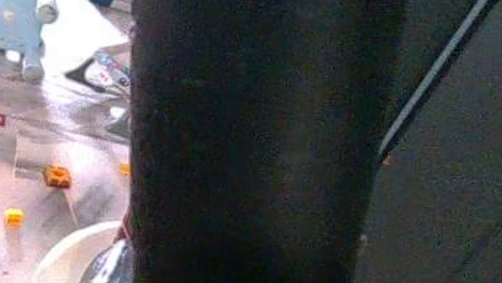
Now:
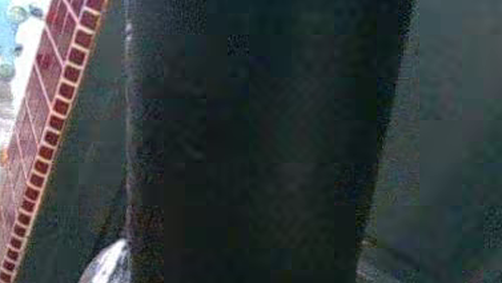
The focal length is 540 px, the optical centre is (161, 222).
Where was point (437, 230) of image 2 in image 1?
out of view
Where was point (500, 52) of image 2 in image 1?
out of view
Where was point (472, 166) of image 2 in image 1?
out of view
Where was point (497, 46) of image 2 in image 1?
out of view
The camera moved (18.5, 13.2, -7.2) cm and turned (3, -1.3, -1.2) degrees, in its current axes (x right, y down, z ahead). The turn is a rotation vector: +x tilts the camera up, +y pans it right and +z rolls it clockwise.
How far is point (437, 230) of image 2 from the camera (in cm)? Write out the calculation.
Same point in image 1: out of view, so can't triangulate
Depth by eye ≈ 50.9 cm
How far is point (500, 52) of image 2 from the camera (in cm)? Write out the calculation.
Same point in image 1: out of view, so can't triangulate
Depth by eye ≈ 44.1 cm
